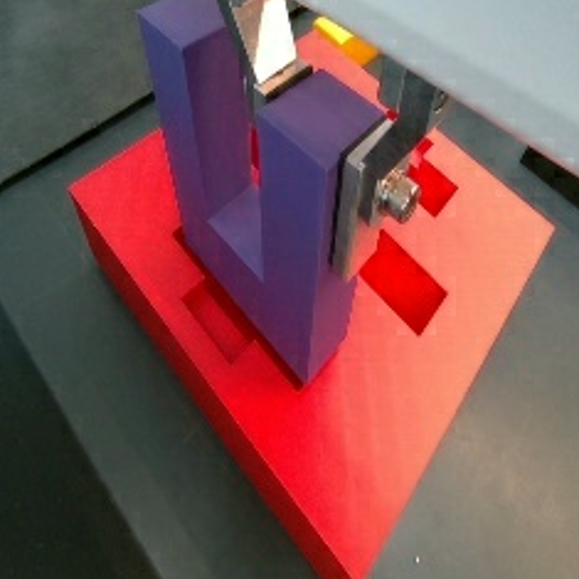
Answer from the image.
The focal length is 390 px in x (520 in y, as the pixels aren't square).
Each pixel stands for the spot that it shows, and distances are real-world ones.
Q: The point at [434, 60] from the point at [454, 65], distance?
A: 0.4 cm.
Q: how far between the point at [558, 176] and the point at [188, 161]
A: 35.5 cm.
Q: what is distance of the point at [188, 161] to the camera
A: 17.8 cm.
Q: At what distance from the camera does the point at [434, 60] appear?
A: 7.1 cm.
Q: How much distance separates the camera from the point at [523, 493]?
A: 23.7 cm.
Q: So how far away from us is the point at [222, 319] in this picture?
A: 22.0 cm.
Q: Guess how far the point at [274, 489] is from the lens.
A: 18.6 cm.
